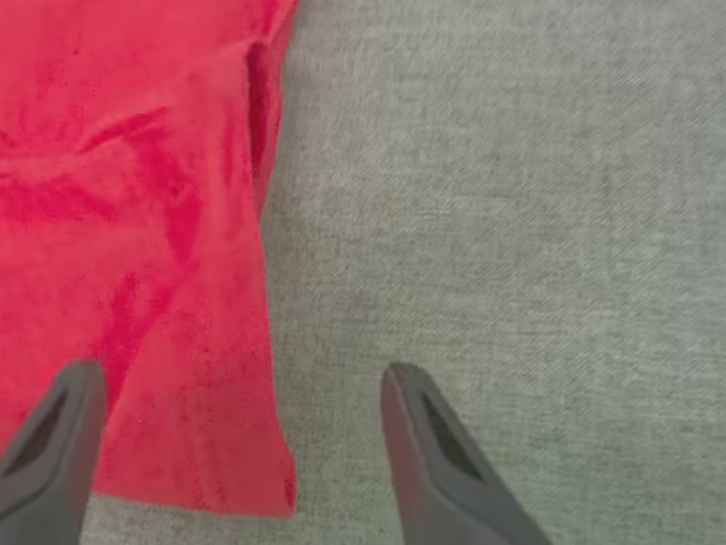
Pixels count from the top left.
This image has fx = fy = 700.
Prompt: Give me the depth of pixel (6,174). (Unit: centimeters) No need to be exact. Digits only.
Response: 17

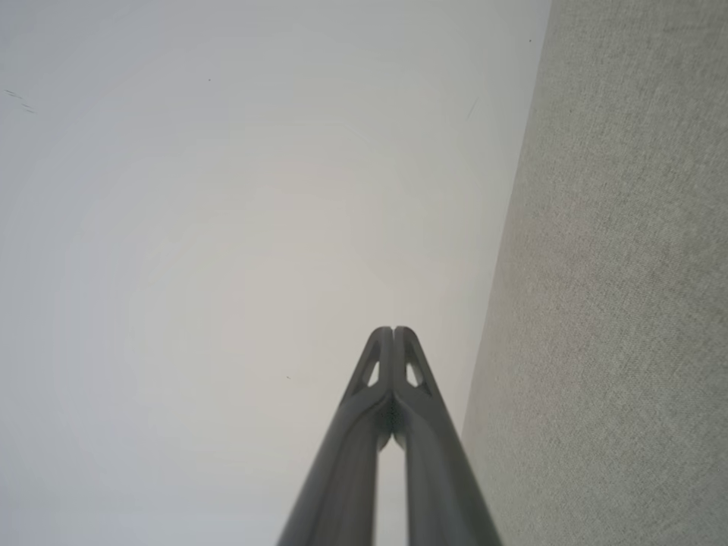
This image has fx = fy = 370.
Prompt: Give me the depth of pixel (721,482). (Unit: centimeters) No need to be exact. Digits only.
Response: 12

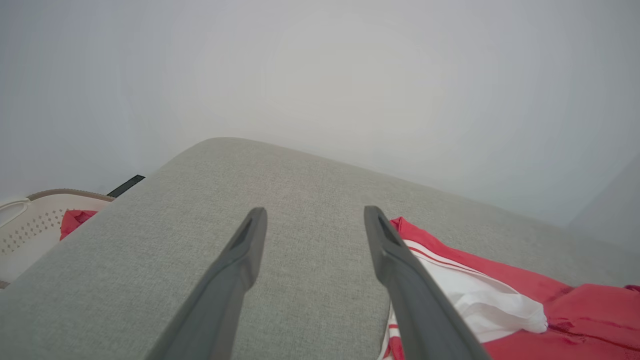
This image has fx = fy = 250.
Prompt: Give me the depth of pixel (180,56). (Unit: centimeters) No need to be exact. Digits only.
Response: 60

